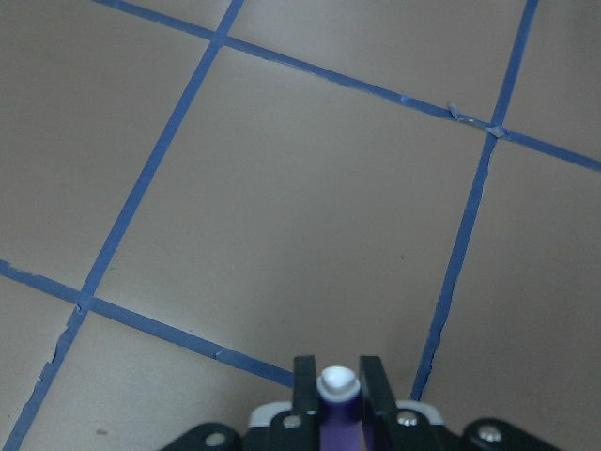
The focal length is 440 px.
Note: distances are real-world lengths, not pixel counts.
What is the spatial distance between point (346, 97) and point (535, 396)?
26.6cm

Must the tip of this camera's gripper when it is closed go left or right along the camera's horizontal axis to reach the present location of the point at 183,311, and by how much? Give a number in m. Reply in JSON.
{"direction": "left", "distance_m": 0.098}

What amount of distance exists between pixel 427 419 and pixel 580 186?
1.029 ft

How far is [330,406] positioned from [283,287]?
19.2cm

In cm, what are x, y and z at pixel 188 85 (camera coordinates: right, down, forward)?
(-9.6, -11.9, 36.4)

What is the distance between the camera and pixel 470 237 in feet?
1.09

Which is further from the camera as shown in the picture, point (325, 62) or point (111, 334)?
point (325, 62)

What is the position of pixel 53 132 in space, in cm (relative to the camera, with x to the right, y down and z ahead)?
(-20.0, -7.6, 34.9)

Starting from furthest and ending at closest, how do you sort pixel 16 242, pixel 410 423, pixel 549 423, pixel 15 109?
pixel 15 109 → pixel 16 242 → pixel 549 423 → pixel 410 423

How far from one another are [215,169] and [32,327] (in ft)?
0.57

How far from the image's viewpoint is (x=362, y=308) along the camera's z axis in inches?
12.42

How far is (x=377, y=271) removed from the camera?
32.4 centimetres

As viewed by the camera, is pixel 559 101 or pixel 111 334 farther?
pixel 559 101

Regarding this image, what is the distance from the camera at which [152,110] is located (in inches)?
14.02

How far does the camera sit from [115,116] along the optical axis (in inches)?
13.94

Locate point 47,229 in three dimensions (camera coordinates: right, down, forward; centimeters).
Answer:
(-19.2, 0.2, 32.6)

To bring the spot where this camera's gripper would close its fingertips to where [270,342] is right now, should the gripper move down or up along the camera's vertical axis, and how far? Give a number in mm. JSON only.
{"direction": "down", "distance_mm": 24}

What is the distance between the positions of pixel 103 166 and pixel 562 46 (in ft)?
1.32

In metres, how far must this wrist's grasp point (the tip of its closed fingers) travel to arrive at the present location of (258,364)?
0.15

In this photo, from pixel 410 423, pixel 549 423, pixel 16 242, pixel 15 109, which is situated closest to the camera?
pixel 410 423

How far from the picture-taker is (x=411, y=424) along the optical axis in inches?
4.39

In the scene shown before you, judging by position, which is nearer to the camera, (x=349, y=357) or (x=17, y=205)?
(x=349, y=357)

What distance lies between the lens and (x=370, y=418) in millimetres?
118

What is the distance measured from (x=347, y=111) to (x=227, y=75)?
4.16 inches

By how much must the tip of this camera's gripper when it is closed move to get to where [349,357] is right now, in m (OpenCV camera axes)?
(0.020, 0.034, 0.146)

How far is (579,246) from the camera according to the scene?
0.33 m

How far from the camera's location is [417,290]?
320 mm
